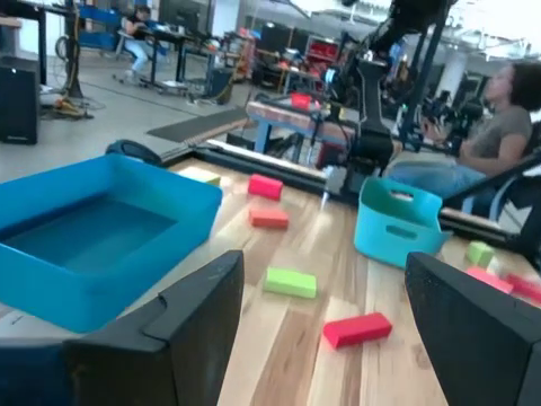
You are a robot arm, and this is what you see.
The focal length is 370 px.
Order point column 488, row 243 and point column 140, row 88 by distance to the camera: which is closest? point column 488, row 243
Report the depth difference of point column 248, row 28 with respect to point column 225, row 334. (Unit: metres) No need to be exact. 4.4
How far away does point column 471, row 64 sit from the point where this was shot, in metres? No need to be exact. 3.2
What's the depth to point column 353, row 324, in metres? No need to be exact. 0.4
What's the camera depth reading for point column 286, row 82, in metres? No need to be exact. 4.3
